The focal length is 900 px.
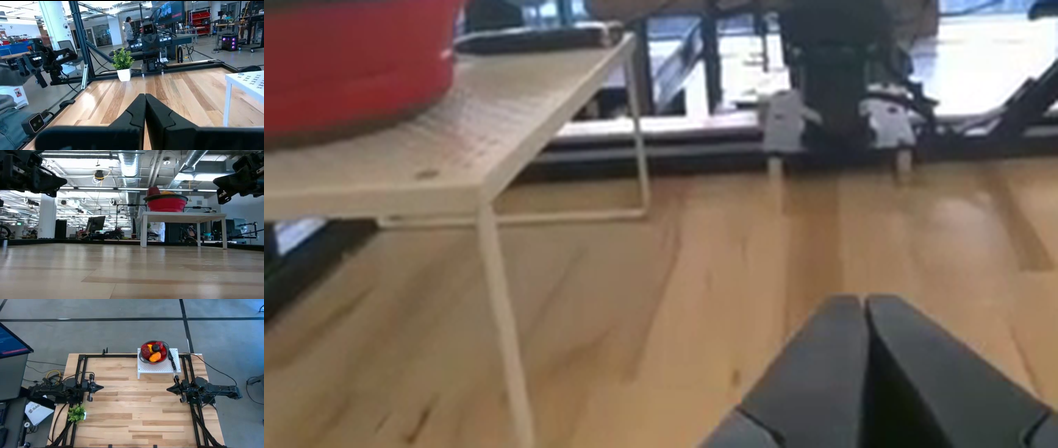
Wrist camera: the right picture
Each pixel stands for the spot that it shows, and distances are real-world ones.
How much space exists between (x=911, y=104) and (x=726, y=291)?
271 mm

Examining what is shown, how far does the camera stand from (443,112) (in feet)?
1.550

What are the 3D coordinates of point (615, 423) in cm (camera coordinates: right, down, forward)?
(-2.0, 9.4, 44.0)

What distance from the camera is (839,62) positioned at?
2.357 feet

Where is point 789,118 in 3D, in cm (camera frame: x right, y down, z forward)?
(11.1, -9.0, 75.6)

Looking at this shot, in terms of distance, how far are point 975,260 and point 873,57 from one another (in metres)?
0.227

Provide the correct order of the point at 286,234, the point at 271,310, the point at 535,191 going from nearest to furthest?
the point at 271,310, the point at 286,234, the point at 535,191

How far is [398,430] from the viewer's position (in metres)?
0.461

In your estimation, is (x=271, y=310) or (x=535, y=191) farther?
(x=535, y=191)

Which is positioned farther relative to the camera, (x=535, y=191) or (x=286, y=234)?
(x=535, y=191)

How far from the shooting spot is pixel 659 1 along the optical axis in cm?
201.3

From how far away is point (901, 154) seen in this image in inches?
28.21

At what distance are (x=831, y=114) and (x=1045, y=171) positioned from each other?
0.177 meters

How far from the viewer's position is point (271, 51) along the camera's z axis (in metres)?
0.418

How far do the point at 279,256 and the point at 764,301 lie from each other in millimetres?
337

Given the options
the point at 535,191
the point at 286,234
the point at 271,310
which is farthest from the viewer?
the point at 535,191

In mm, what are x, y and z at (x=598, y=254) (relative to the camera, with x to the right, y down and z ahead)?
(-40, 20, 632)

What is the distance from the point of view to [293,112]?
43.5 cm

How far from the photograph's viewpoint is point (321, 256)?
26.20 inches

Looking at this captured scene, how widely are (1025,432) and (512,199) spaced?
71.7 cm

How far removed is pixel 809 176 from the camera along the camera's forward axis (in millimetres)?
730

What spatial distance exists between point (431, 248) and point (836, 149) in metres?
0.322
